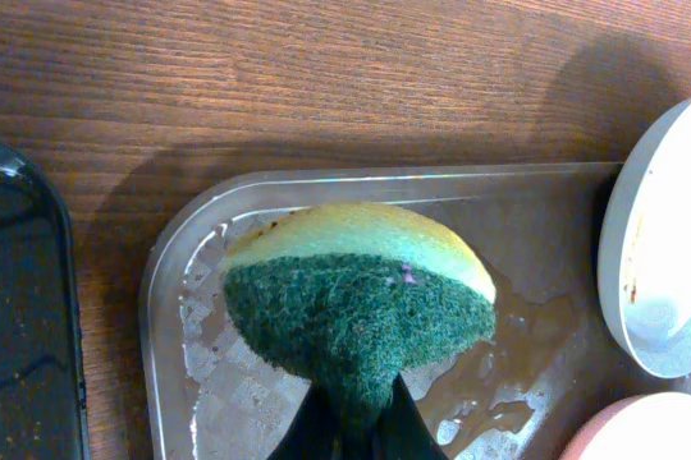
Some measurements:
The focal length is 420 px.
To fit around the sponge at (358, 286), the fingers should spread 2 inches.
